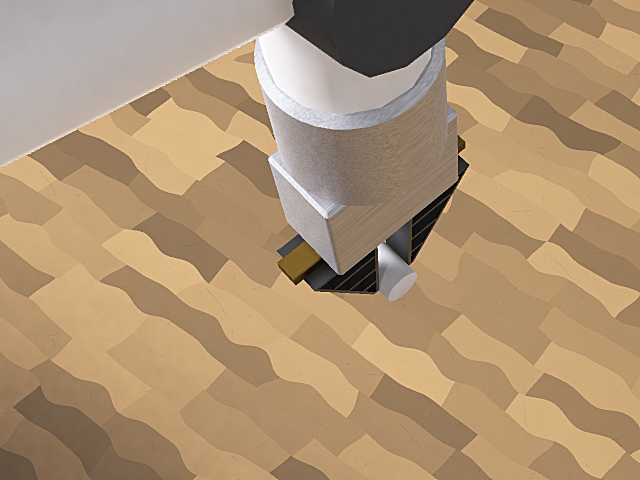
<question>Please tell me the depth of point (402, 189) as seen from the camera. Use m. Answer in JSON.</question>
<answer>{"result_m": 0.41}</answer>
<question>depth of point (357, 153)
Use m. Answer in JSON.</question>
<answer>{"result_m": 0.39}</answer>
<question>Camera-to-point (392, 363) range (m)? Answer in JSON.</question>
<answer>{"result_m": 1.74}</answer>
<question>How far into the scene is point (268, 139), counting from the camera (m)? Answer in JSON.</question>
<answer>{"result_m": 1.99}</answer>
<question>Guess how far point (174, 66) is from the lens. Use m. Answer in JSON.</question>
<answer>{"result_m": 0.28}</answer>
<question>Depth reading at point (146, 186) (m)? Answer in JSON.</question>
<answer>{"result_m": 1.94}</answer>
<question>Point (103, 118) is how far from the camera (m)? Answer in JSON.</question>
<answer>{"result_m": 2.03}</answer>
